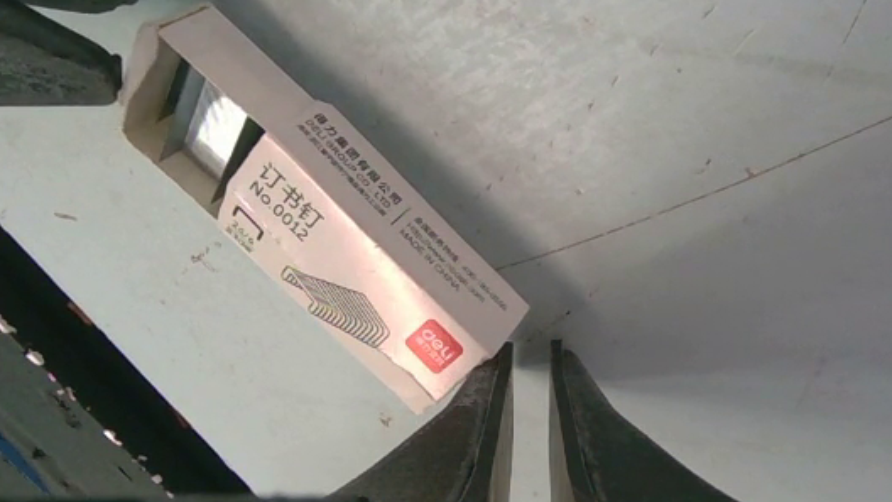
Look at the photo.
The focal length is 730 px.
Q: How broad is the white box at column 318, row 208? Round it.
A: My estimate is 3 cm.
